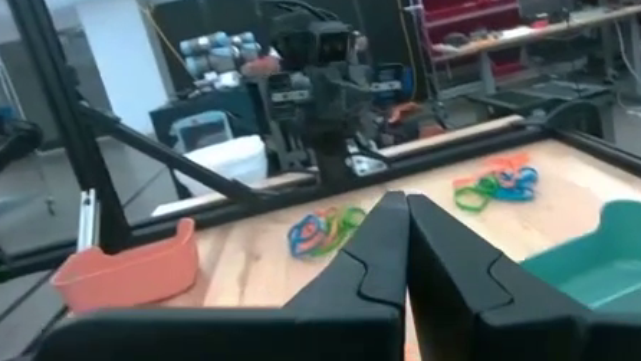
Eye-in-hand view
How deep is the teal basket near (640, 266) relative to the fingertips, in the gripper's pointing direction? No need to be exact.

Roughly 233mm.

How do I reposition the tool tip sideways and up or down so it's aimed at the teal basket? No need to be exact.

Correction is 223mm right and 191mm down.

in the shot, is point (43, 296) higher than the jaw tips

No.

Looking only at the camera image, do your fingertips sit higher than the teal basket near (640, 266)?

Yes.

